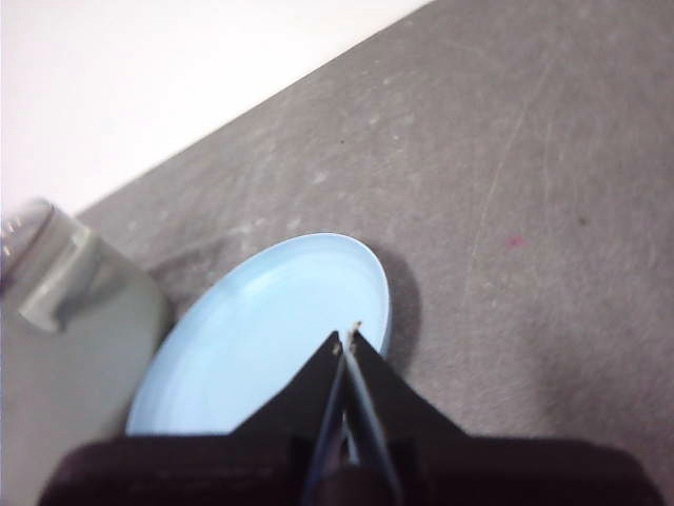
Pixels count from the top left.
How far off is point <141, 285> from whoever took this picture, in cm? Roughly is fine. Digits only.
38
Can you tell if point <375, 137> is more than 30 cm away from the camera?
yes
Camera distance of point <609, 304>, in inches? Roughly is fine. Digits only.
9
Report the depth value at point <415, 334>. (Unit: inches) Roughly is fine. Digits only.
11
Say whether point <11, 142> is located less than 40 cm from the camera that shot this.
no
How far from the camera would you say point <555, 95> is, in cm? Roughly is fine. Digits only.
35
